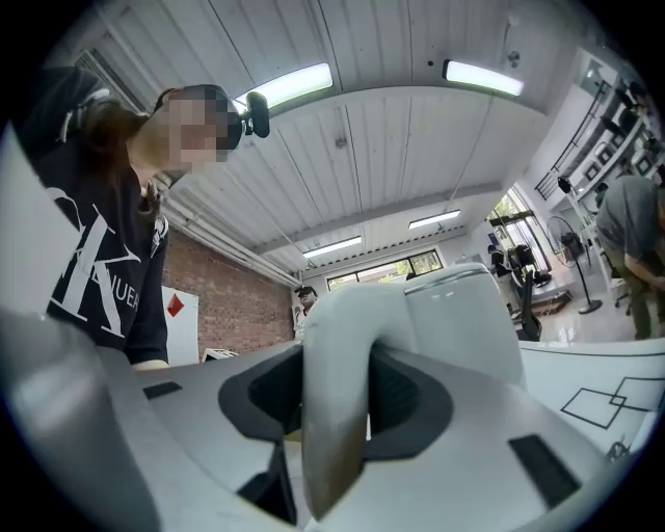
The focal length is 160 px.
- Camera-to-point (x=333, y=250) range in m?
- Point (x=333, y=250) sits about 4.06m away.
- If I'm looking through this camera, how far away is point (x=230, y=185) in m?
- Approximately 1.71m.
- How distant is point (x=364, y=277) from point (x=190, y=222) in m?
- approx 4.22m
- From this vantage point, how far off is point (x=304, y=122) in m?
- 1.28m, roughly.
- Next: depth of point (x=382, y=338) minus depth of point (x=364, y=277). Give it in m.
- Just about -4.55m.
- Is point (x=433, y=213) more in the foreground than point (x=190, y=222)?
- nope
